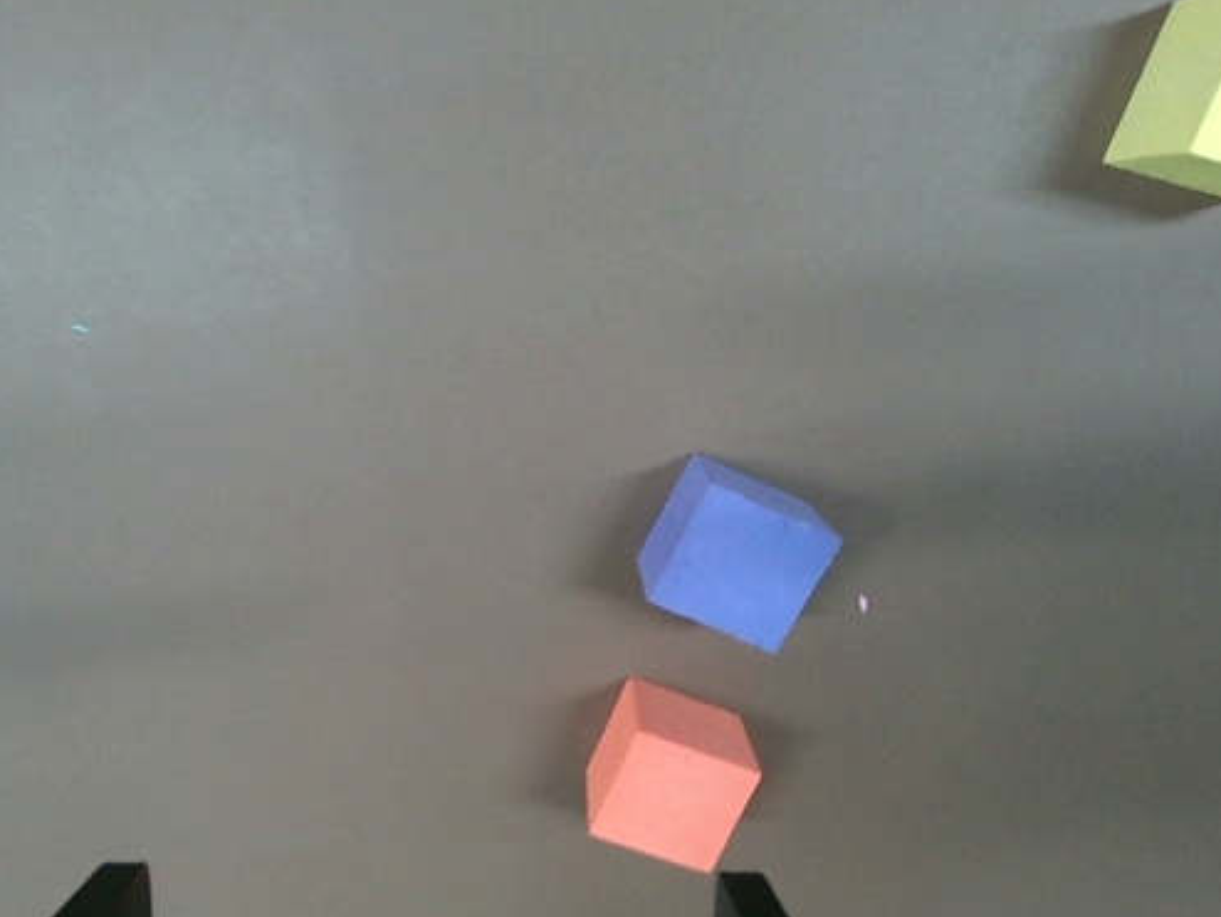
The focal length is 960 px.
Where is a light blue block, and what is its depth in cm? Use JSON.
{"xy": [737, 552], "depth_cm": 40.7}
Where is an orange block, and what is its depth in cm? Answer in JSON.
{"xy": [675, 769], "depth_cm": 44.5}
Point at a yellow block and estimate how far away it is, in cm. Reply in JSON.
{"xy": [1197, 127], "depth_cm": 34.8}
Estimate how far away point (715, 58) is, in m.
0.401
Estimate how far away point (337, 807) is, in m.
0.531
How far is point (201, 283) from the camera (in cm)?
44.4
